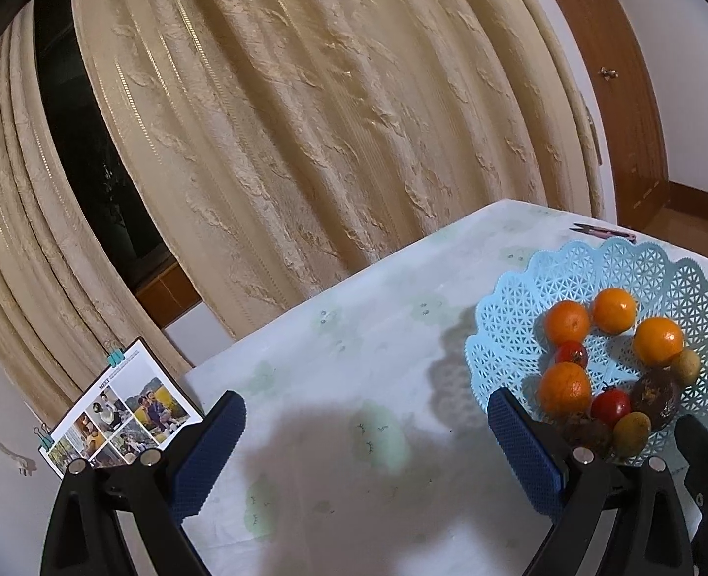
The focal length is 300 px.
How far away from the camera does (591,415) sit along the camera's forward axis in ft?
0.429

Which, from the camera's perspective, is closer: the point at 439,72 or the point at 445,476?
the point at 445,476

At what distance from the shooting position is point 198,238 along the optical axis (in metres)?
0.576

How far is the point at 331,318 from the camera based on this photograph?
0.412 meters

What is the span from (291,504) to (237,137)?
544 millimetres

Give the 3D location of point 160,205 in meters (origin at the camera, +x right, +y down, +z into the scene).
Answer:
(-0.380, -0.166, 0.492)

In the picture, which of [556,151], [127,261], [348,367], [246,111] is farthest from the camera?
[127,261]

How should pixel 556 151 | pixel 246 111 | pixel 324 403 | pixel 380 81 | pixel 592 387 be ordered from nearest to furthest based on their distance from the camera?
pixel 592 387, pixel 324 403, pixel 380 81, pixel 246 111, pixel 556 151

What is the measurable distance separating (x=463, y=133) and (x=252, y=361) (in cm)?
67.2

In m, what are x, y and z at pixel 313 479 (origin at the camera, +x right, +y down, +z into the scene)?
(-0.035, 0.155, 0.211)

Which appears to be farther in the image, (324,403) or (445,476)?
(324,403)

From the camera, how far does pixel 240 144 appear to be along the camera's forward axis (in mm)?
473

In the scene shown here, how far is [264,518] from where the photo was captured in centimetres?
19.1

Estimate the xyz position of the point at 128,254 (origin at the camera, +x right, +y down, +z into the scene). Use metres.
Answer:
(-0.695, -0.114, 0.742)

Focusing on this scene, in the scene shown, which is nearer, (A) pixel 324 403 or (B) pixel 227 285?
(A) pixel 324 403

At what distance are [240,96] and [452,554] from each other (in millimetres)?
768

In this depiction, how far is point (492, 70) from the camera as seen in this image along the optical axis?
1.827 feet

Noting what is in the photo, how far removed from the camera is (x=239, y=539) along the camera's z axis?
0.581 ft

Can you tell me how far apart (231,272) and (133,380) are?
0.355m

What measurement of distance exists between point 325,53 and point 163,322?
727mm

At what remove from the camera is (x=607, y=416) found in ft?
0.389

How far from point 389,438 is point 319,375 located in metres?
0.127

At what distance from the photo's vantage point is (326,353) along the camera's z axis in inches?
13.86
